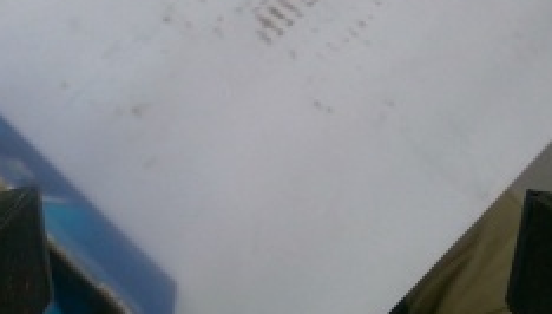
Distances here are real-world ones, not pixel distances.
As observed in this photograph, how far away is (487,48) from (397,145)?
11.5cm

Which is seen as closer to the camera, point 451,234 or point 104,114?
point 104,114

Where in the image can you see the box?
(83, 244)

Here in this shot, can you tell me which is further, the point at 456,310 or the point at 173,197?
the point at 456,310

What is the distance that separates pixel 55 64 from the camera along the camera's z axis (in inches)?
15.14

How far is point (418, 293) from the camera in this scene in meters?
0.621

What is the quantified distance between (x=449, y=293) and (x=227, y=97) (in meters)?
0.352

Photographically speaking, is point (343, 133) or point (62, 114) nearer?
point (62, 114)

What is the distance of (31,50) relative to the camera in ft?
1.252

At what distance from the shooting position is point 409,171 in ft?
1.417

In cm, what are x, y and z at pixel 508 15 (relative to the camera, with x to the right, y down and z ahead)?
(19.5, -12.0, 45.7)

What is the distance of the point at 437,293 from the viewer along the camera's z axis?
23.47 inches

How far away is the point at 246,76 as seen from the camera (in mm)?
413

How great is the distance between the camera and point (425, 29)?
0.442 metres

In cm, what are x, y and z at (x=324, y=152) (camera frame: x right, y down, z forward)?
(3.8, -0.4, 42.0)

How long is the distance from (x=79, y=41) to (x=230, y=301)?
0.772 ft

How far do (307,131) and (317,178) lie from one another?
39 millimetres

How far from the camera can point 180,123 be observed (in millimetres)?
401
